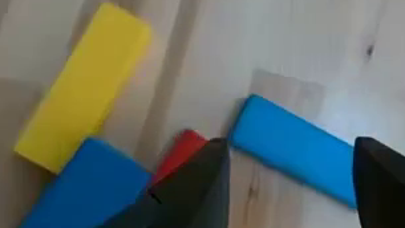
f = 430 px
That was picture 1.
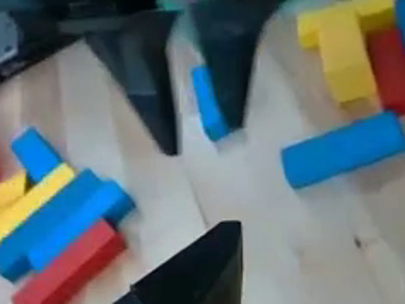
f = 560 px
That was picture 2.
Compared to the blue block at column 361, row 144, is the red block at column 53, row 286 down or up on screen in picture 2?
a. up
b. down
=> b
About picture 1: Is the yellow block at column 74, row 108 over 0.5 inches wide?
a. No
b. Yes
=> b
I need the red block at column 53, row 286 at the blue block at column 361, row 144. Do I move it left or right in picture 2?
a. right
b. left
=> a
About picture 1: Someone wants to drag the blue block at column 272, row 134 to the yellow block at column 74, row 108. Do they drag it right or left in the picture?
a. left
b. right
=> a
